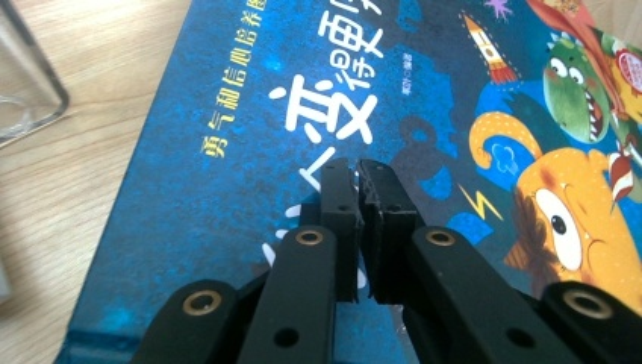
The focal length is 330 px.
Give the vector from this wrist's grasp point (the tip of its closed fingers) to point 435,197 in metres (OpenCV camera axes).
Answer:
(0.032, 0.004, 0.008)

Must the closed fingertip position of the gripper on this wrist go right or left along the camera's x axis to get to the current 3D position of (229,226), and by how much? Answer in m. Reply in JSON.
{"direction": "left", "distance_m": 0.035}

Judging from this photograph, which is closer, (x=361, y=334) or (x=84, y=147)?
(x=361, y=334)

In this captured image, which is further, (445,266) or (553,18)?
(553,18)

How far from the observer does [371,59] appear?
13.9 cm

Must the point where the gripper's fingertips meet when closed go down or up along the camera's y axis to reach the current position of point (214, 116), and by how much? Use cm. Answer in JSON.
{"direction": "up", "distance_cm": 2.2}

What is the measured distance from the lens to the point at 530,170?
151 mm

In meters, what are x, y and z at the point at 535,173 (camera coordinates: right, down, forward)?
(0.099, -0.004, 0.152)

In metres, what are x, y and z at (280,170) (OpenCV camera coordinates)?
(-0.012, -0.003, 0.100)

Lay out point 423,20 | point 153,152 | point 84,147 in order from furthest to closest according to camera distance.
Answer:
point 423,20 → point 84,147 → point 153,152

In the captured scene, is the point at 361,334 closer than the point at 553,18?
Yes

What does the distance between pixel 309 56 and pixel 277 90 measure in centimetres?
2.3

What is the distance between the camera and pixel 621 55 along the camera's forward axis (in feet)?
0.711

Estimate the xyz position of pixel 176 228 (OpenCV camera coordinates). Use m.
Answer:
(-0.038, 0.012, 0.086)

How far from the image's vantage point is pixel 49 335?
10.2 cm

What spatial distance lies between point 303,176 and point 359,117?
3.6 centimetres

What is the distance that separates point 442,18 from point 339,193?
0.135 m

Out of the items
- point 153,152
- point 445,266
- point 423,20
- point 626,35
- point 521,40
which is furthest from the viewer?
point 626,35

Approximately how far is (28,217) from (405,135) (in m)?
0.135

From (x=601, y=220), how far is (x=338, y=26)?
0.157m

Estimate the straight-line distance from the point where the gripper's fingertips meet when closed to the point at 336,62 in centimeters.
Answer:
5.2

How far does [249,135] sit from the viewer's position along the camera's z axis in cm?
10.1

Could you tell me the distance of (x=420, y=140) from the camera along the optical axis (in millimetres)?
129

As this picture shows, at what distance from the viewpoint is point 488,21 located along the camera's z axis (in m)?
0.181

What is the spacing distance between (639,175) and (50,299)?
0.279m

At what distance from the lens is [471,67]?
164 millimetres

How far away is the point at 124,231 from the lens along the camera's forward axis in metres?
0.082
